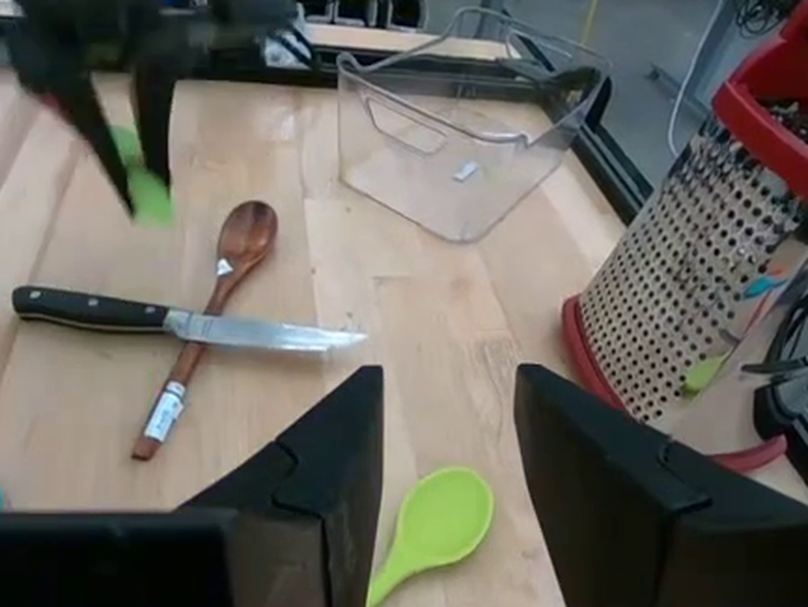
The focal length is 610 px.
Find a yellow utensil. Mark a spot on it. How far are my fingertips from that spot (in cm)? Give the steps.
Where the fingertips would meet: at (447, 389), depth ≈ 10.9 cm
Yellow utensil: at (446, 512), depth ≈ 32.3 cm
Forward = object depth - fingertip depth = 32.3 - 10.9 = 21.4 cm
Right of the fingertips ≈ 2.1 cm
Down from the fingertips ≈ 10.3 cm
Total distance = √(forward² + right² + down²) = √(21.4² + 2.1² + 10.3²) = 23.8 cm
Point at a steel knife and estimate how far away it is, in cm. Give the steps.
Position in the image: (73, 309)
Edge pixels: (14, 300), (337, 348)
Span in pixels = √((337 - 14)² + (348 - 300)²) = 327 px
Physical span ≈ 20.3 cm
Depth = focal length × physical span / span in pixels = 610 × 20.3 / 327 = 37.9 cm
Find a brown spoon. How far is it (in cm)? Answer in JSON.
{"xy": [250, 225], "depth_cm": 46.1}
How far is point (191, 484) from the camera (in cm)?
32.2
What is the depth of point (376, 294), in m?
0.452
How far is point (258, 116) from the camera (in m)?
0.611
